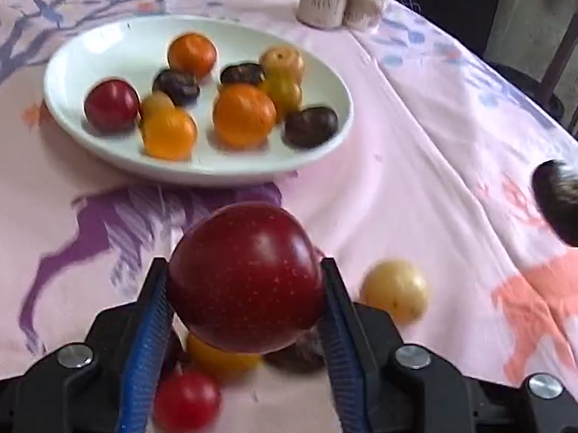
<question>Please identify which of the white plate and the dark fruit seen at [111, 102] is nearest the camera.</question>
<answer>Between the white plate and the dark fruit seen at [111, 102], the one closer to the camera is the dark fruit.</answer>
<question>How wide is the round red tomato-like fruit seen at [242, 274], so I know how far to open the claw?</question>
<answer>The true width of the round red tomato-like fruit seen at [242, 274] is 36 mm.</answer>
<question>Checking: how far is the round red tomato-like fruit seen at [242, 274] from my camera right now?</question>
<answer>The depth of the round red tomato-like fruit seen at [242, 274] is 99 mm.</answer>
